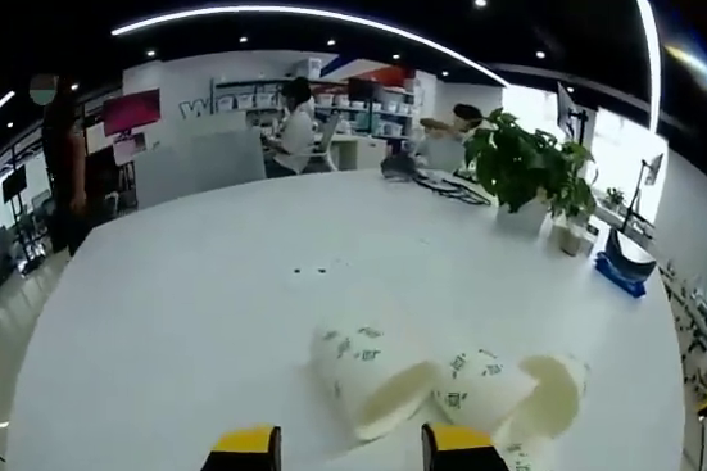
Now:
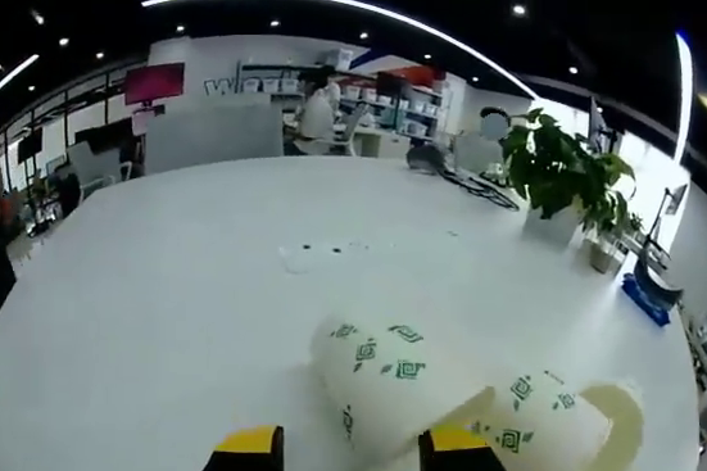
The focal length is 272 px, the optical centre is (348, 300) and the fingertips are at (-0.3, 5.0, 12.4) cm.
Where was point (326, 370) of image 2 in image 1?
[322, 366]
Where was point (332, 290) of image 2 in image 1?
[320, 303]
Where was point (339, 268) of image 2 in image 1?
[325, 284]
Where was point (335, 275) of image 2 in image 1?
[322, 290]
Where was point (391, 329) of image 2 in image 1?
[361, 330]
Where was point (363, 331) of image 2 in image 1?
[342, 334]
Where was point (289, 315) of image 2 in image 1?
[287, 326]
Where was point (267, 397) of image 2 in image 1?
[272, 395]
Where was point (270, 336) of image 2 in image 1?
[274, 344]
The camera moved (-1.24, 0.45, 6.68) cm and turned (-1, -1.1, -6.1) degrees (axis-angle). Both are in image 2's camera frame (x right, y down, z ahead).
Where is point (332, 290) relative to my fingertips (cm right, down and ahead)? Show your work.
Same point in image 1: (320, 303)
Lens distortion: small
Corrected for the turn = (320, 303) rotated by (1, 1.1, 6.1) degrees = (325, 296)
Shift in x = 325 - 332 = -7 px, too small to triangulate
Depth ≈ 25.0 cm
Right of the camera = (x - centre x) × depth / focal length = (332 - 348) × 25.0 / 272 = -1.5 cm
Down from the camera = (y - centre y) × depth / focal length = (290 - 300) × 25.0 / 272 = -0.9 cm
Offset = (right, down, depth) - fingertips = (-1.5, -0.9, 25.0) - (-0.3, 5.0, 12.4) = (-1.2, -5.9, 12.6) cm
If I closed now, would that point be between the fingertips? no
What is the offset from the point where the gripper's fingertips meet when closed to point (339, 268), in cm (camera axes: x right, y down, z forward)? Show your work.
Same point in image 1: (325, 284)
Lens distortion: small
Corrected for the turn = (325, 284) rotated by (1, 1.1, 6.1) degrees = (332, 277)
Shift in y = 277 - 268 = 9 px, too small to triangulate
Depth ≈ 28.0 cm
Right of the camera = (x - centre x) × depth / focal length = (339 - 348) × 28.0 / 272 = -0.9 cm
Down from the camera = (y - centre y) × depth / focal length = (268 - 300) × 28.0 / 272 = -3.3 cm
Offset = (right, down, depth) - fingertips = (-0.9, -3.3, 28.0) - (-0.3, 5.0, 12.4) = (-0.6, -8.3, 15.6) cm
If I closed now, would that point be between the fingertips? no
